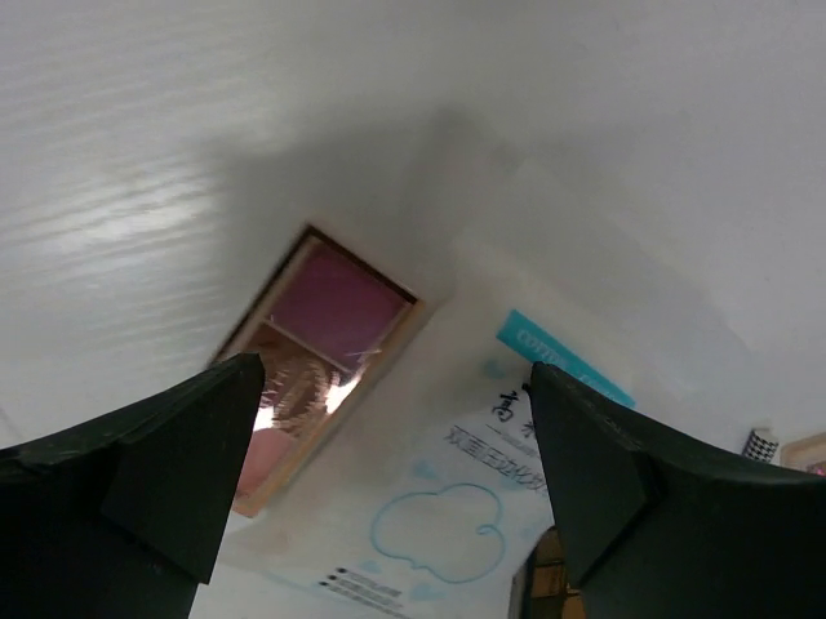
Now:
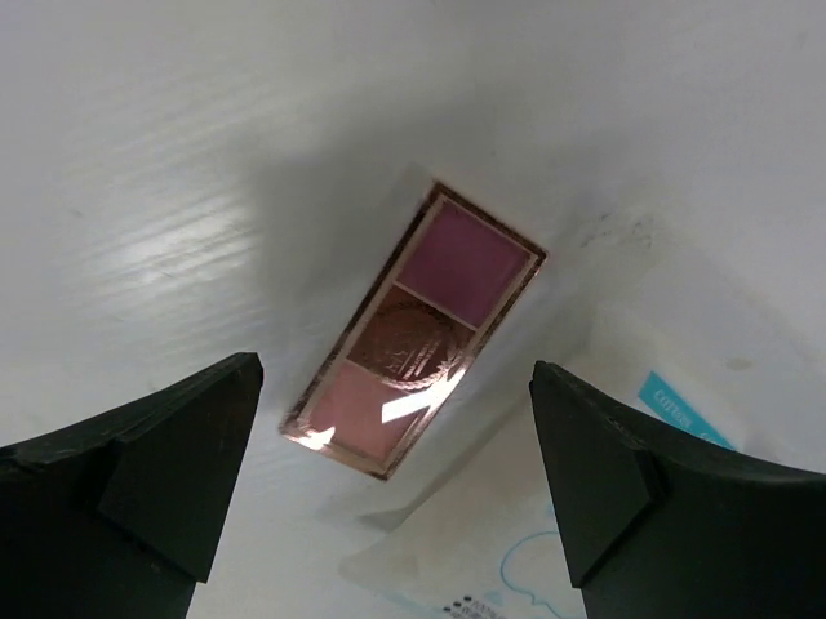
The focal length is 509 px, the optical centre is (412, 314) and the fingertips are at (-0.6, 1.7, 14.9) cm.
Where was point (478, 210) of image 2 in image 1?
[352, 256]
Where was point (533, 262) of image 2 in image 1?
[407, 309]
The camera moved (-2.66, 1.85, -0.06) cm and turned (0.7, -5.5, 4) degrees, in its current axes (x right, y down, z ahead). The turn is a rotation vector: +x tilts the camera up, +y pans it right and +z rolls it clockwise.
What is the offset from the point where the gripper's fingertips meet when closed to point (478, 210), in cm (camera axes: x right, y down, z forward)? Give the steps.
Match in image 1: (352, 256)
Lens distortion: small
Corrected for the turn = (352, 256) rotated by (-0.7, 5.5, -4) degrees = (397, 265)
Shift in x = 397 - 478 = -81 px
Pixels from centre = 397 - 412 = -15 px
Depth = (focal length * move right - pixels from centre * move ahead) / shift = (509 * (-2.66) - (-15) * (-0.06)) / (-81) = (-1353.94 - 0.9) / (-81) = -1354.84 / (-81) = 16.7 cm
Right of the camera = (x - centre x) * depth / focal length = (478 - 412) * 16.7 / 509 = 2.2 cm
Down from the camera = (y - centre y) * depth / focal length = (210 - 314) * 16.7 / 509 = -3.4 cm
From the fingertips = (right, down, depth) - fingertips = (2.2, -3.4, 16.7) - (-0.6, 1.7, 14.9) = (2.8, -5.1, 1.8) cm
If I closed now, would that point be between the fingertips? no
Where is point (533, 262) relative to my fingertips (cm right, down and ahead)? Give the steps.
Match in image 1: (407, 309)
Lens distortion: small
Corrected for the turn = (407, 309) rotated by (-0.7, 5.5, -4) degrees = (456, 314)
Shift in x = 456 - 533 = -77 px
Pixels from centre = 456 - 412 = 44 px
Depth = (focal length * move right - pixels from centre * move ahead) / shift = (509 * (-2.66) - 44 * (-0.06)) / (-77) = (-1353.94 - (-2.64)) / (-77) = -1351.3 / (-77) = 17.5 cm
Right of the camera = (x - centre x) * depth / focal length = (533 - 412) * 17.5 / 509 = 4.2 cm
Down from the camera = (y - centre y) * depth / focal length = (262 - 314) * 17.5 / 509 = -1.8 cm
From the fingertips = (right, down, depth) - fingertips = (4.2, -1.8, 17.5) - (-0.6, 1.7, 14.9) = (4.8, -3.5, 2.6) cm
If I closed now, would that point be between the fingertips? no
